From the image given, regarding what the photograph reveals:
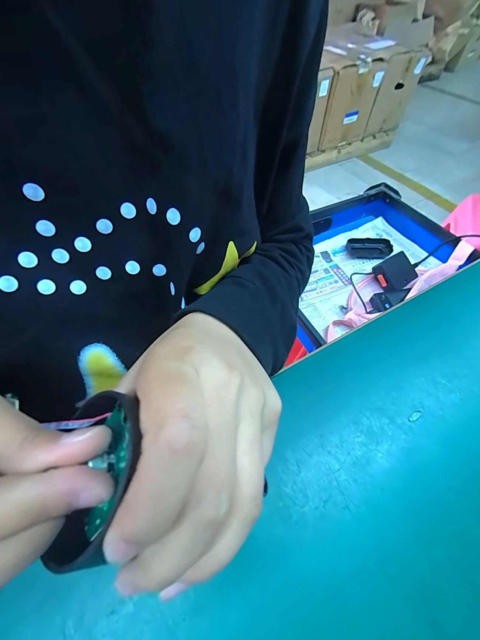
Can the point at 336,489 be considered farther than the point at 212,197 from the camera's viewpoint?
Yes

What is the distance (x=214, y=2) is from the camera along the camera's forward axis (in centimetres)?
11.4

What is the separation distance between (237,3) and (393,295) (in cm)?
57.5

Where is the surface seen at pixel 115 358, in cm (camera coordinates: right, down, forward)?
(-8.8, 2.7, 19.0)

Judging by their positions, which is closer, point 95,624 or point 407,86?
point 95,624

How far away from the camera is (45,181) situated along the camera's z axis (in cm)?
13.2

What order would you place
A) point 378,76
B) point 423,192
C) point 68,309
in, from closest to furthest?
point 68,309 → point 378,76 → point 423,192

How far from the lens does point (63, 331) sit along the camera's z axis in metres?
0.17

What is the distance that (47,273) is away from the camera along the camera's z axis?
15.5 cm

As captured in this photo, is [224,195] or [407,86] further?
[407,86]

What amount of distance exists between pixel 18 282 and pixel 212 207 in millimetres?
115

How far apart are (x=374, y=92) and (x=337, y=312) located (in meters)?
1.81

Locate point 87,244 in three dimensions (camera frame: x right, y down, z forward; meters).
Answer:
(-0.089, -0.044, 0.157)

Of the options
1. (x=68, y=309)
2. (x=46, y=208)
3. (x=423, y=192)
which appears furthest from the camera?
(x=423, y=192)

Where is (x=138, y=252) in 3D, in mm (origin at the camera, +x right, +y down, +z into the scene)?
(-63, -42, 167)

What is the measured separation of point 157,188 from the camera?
14.4 centimetres

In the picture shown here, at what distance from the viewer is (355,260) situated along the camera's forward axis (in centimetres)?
67.2

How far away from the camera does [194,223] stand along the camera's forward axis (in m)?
0.15

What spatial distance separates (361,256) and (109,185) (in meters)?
0.66

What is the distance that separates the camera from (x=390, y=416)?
209mm

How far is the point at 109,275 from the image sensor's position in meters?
0.17

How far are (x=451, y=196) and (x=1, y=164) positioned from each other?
87.10 inches

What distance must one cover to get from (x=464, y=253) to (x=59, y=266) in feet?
2.47
